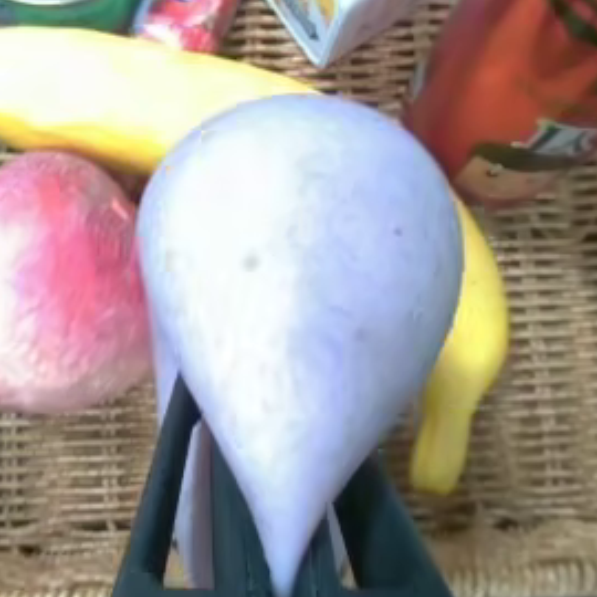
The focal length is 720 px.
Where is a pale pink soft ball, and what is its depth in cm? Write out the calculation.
Position in the image: (32, 306)
Endpoints: (13, 162), (43, 412)
Size in pixels = sqrt((43 - 13)^2 + (412 - 162)^2) = 252 px
Physical size ≈ 6.4 cm
Distance = focal length * physical size / size in pixels = 720 * 6.4 / 252 = 18.3 cm
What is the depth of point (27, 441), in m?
0.23
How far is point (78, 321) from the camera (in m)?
0.18
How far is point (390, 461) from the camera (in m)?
0.23
